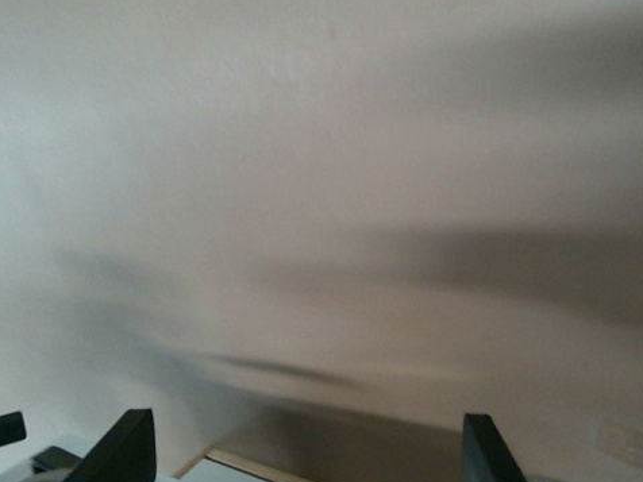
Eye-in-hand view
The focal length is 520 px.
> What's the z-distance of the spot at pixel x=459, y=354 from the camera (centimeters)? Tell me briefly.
The spot at pixel x=459, y=354 has a depth from the camera of 29.2 centimeters.
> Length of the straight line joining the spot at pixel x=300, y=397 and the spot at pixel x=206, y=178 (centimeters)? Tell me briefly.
The distance from the spot at pixel x=300, y=397 to the spot at pixel x=206, y=178 is 18.0 centimeters.
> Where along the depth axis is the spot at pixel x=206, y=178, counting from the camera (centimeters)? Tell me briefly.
The spot at pixel x=206, y=178 has a depth from the camera of 37.8 centimeters.
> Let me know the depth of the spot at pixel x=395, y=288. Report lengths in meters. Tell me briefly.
The depth of the spot at pixel x=395, y=288 is 0.305 meters.
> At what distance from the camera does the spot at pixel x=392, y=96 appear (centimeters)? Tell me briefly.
The spot at pixel x=392, y=96 is at a depth of 26.0 centimeters.
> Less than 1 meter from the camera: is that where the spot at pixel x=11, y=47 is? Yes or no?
yes
